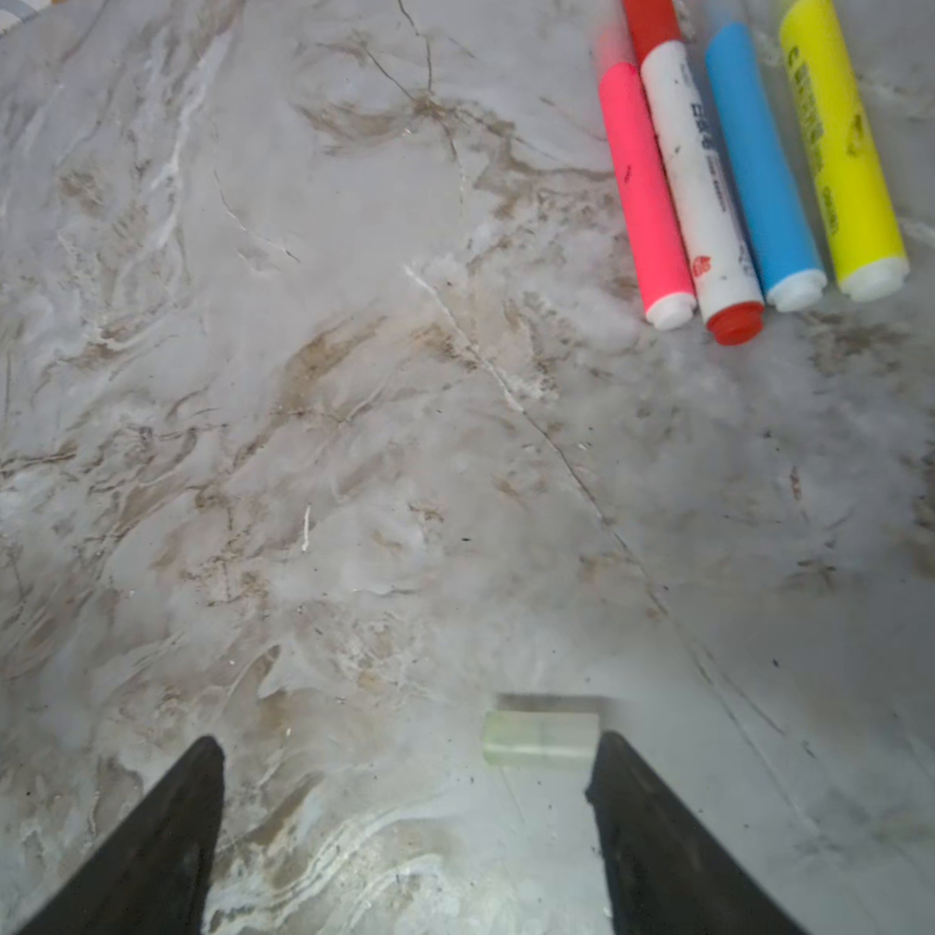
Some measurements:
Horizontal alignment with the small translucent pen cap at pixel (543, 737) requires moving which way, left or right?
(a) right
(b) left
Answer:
a
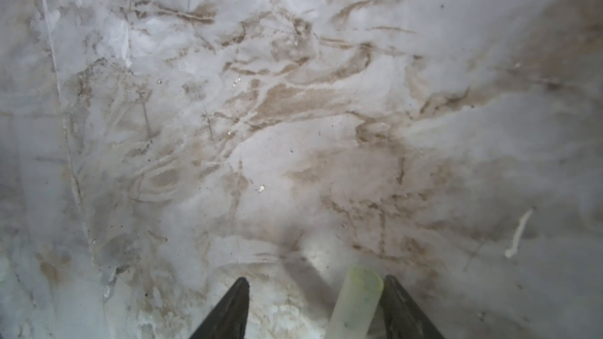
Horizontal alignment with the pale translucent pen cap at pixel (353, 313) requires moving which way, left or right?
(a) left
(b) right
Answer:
b
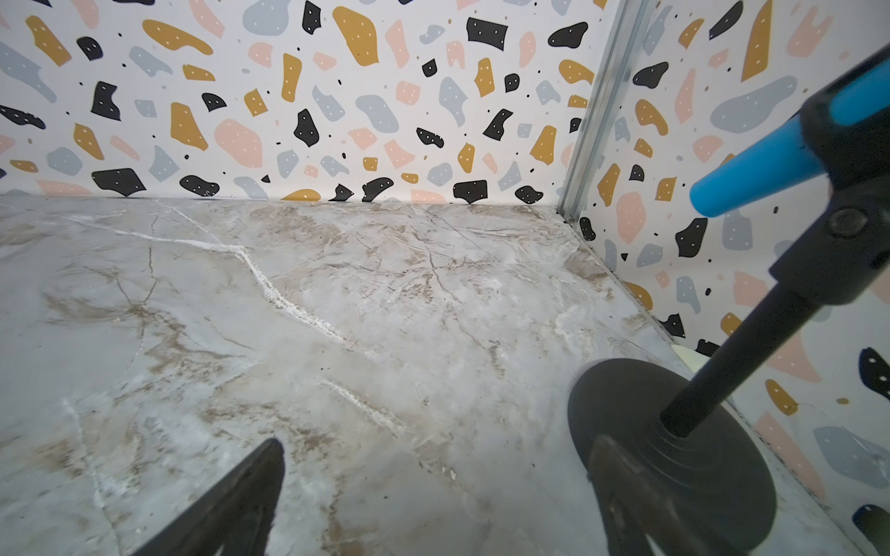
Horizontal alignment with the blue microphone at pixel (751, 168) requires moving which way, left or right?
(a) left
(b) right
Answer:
b
